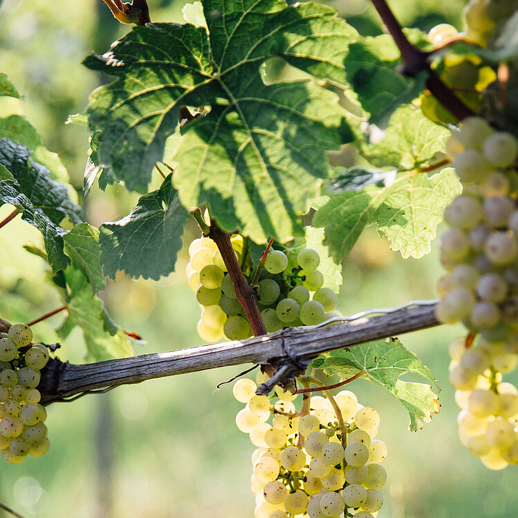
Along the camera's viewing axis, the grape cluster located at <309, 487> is fifty-three centimetres out.
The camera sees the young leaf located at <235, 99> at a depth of forty-eight centimetres.
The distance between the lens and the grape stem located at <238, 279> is fifty-four centimetres.
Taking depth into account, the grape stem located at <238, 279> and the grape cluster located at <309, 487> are twelve centimetres apart.
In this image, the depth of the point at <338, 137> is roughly forty-five centimetres.
